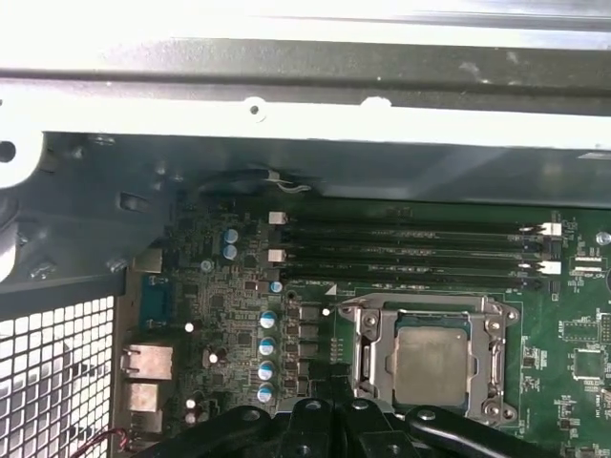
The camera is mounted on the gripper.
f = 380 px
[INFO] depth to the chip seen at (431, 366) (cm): 20.8
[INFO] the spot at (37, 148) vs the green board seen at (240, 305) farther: green board seen at (240, 305)
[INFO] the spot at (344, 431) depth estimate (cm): 10.8
